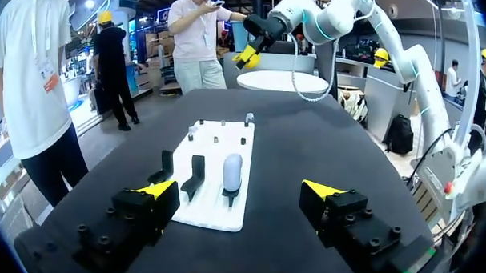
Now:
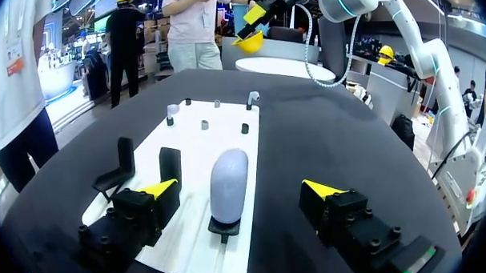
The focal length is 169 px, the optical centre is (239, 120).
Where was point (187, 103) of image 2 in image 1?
[201, 123]
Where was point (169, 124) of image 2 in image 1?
[190, 140]
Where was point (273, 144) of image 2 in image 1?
[263, 151]
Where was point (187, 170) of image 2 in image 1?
[207, 169]
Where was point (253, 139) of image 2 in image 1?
[248, 148]
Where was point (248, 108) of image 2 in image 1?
[246, 125]
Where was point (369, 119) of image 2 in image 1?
[347, 126]
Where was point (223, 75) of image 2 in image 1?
[227, 96]
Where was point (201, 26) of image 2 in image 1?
[203, 45]
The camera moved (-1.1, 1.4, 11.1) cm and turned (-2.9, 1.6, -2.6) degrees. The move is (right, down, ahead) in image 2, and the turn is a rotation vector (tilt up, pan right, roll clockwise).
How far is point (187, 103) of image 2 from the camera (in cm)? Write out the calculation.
Match in image 1: (201, 123)
Lens distortion: small
Corrected for the turn = (201, 123) rotated by (2.9, -1.6, 2.6) degrees = (196, 113)
Disparity in y = 113 - 103 = 10 px
Pixels from centre = 113 - 120 = -7 px
Depth = (focal length · move down - pixels from centre · move ahead) / disparity = (169 · 1.4 - (-7) · 11.1) / 10 = (236.6 - (-77.7)) / 10 = 314.3 / 10 = 31.4 cm
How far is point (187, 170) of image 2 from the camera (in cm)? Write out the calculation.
Match in image 1: (207, 169)
Lens distortion: small
Corrected for the turn = (207, 169) rotated by (2.9, -1.6, 2.6) degrees = (201, 159)
Disparity in x = 201 - 187 = 14 px
Pixels from centre = 201 - 239 = -38 px
Depth = (focal length · move right - pixels from centre · move ahead) / disparity = (169 · (-1.1) - (-38) · 11.1) / 14 = (-185.9 - (-421.8)) / 14 = 235.9 / 14 = 16.9 cm
